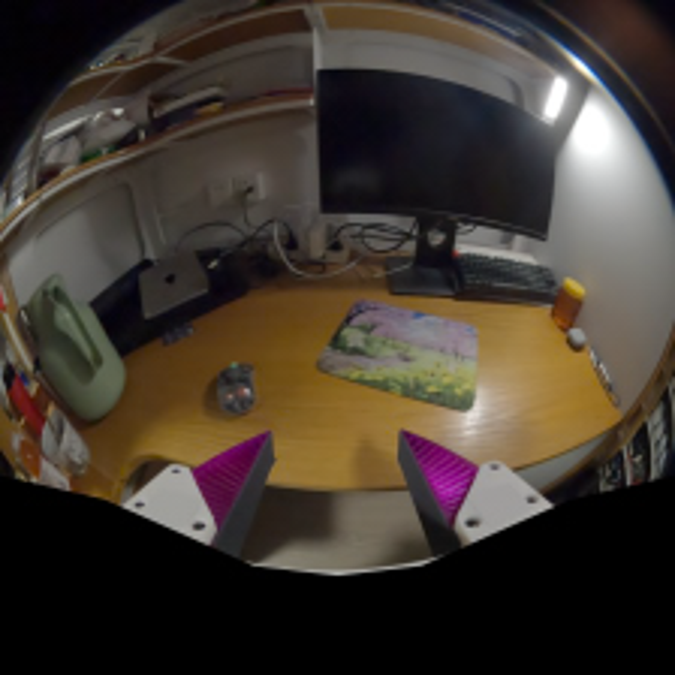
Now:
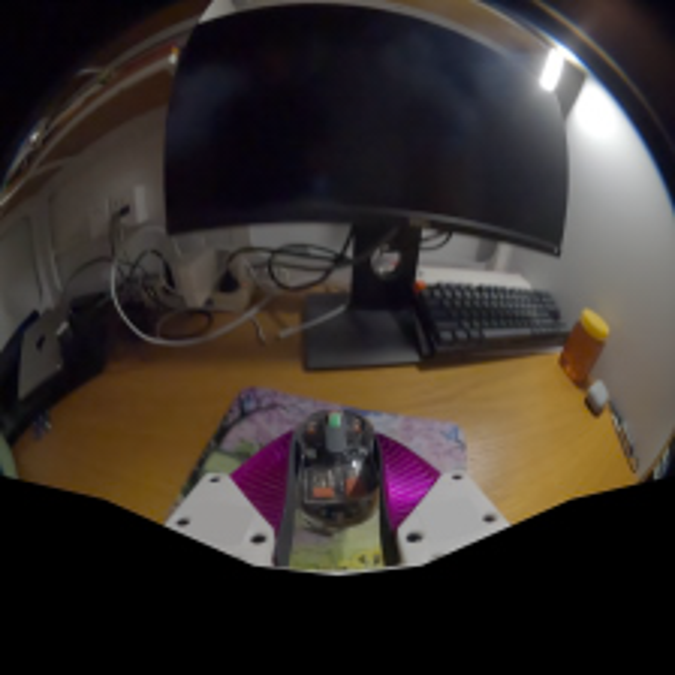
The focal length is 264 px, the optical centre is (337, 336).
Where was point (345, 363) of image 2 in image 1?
[413, 291]
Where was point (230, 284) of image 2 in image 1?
[338, 246]
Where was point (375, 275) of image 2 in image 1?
[429, 246]
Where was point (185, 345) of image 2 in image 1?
[311, 279]
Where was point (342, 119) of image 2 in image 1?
[416, 164]
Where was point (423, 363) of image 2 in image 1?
[456, 297]
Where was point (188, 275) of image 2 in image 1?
[315, 237]
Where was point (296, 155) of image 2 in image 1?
[395, 182]
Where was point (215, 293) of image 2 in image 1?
[327, 251]
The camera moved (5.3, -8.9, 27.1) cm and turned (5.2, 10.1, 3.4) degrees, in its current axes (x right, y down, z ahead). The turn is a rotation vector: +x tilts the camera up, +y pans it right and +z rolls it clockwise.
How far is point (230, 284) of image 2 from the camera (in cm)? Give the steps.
In image 1: (338, 246)
Lens distortion: too large to triangulate
Estimated depth ≈ 43.3 cm
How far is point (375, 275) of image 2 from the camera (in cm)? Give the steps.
In image 1: (429, 246)
Lens distortion: too large to triangulate
Estimated depth ≈ 40.4 cm
